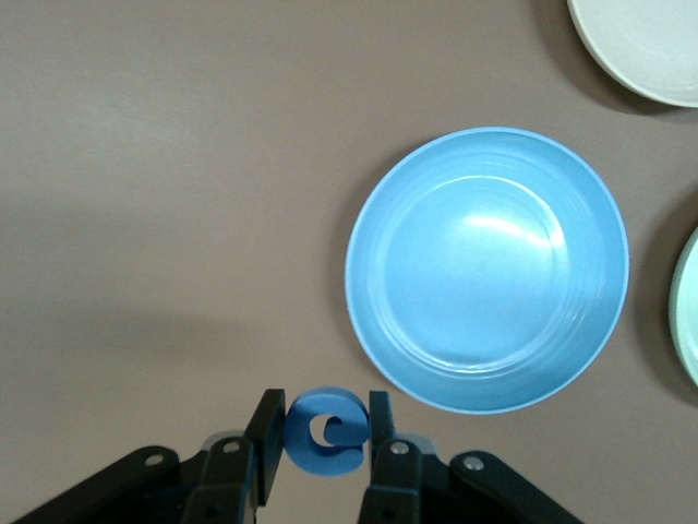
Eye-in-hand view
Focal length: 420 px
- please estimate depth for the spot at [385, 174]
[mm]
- 302 mm.
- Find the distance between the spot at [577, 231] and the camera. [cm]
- 30.5 cm.
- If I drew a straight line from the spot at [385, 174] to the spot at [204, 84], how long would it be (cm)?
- 13.8 cm.
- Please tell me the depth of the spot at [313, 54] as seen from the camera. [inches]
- 11.4 in.
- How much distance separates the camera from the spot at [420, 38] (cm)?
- 29.2 cm.
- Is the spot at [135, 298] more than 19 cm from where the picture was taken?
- Yes.
